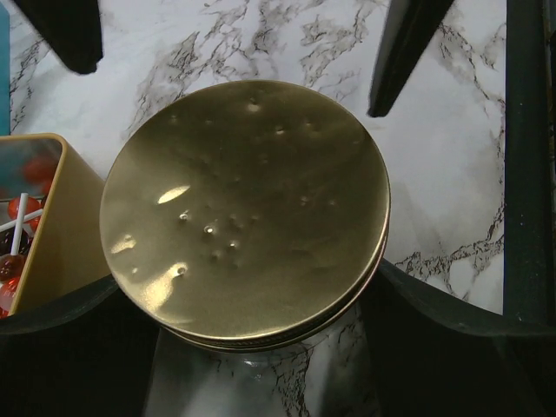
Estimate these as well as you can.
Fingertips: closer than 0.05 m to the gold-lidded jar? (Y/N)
N
